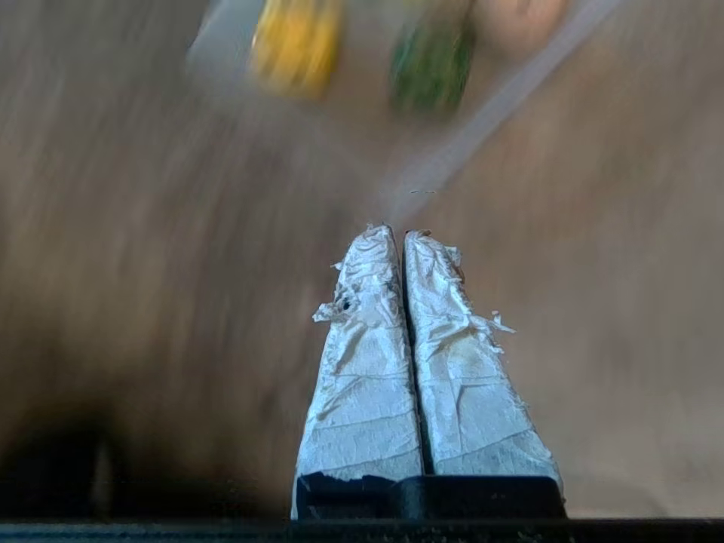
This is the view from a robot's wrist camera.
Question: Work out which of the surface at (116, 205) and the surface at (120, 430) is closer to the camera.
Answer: surface at (116, 205)

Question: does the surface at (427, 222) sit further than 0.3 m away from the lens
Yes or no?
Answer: yes

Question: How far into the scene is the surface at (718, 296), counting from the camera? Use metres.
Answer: 0.457

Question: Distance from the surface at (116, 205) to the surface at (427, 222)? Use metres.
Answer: 0.284

